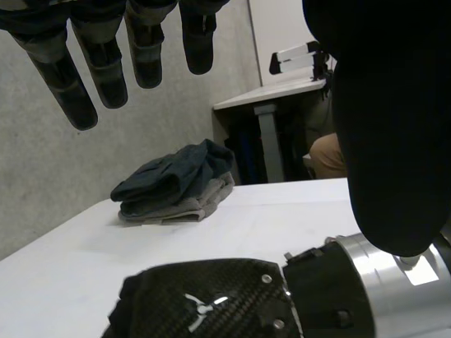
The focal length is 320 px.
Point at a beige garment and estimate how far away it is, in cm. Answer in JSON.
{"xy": [325, 151], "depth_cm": 127.9}
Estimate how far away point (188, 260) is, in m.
0.51
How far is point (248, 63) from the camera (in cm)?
240.5
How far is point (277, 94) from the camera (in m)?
1.65
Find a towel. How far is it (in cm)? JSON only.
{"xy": [191, 209], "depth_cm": 64.5}
